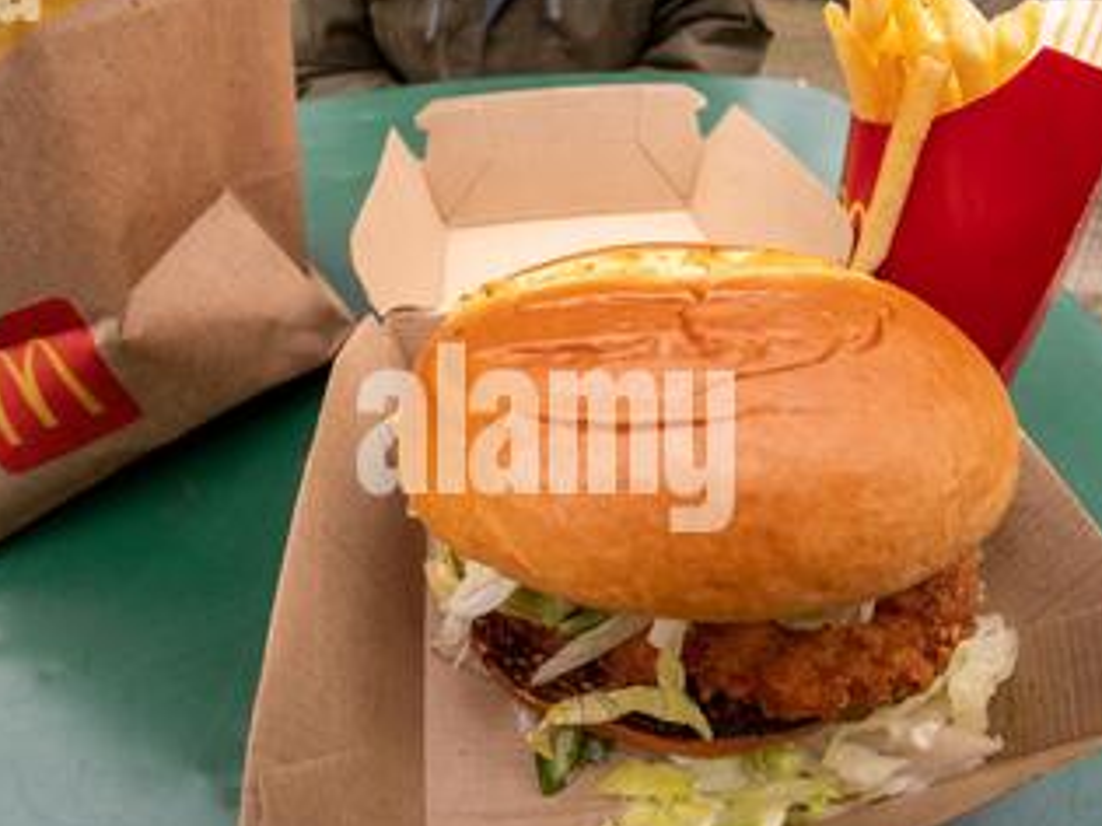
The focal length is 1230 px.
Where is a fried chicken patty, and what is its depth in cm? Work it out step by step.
Location: (771, 659)
Edges: (488, 666), (970, 635)
Size in the image = √((970 - 488)² + (666 - 635)²) = 483 px
Actual size ≈ 9.6 cm
Distance = focal length × actual size / size in the image = 1230 × 9.6 / 483 = 24.4 cm
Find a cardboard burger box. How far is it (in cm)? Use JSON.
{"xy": [439, 736], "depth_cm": 26.8}
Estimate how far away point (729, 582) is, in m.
0.21
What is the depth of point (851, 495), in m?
0.21
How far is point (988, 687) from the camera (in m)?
0.26
